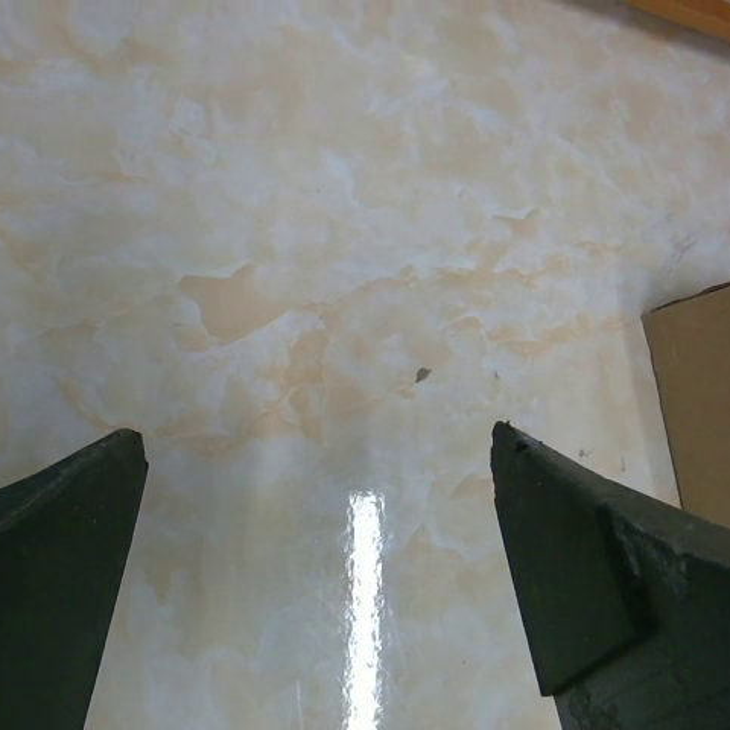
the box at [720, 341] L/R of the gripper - right
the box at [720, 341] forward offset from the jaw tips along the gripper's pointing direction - 0.096 m
